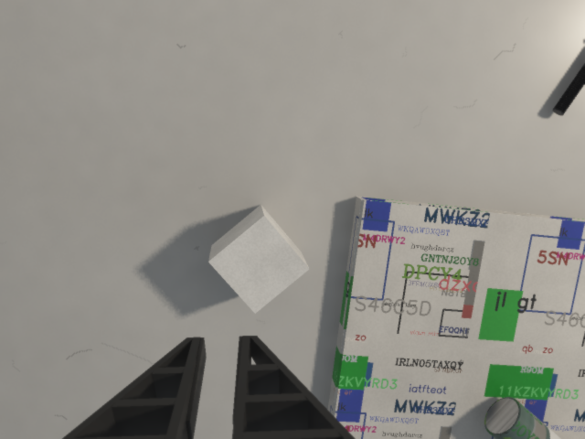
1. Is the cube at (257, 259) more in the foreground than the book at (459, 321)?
Yep.
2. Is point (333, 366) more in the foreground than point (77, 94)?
Nope.
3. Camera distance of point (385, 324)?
22.0cm.
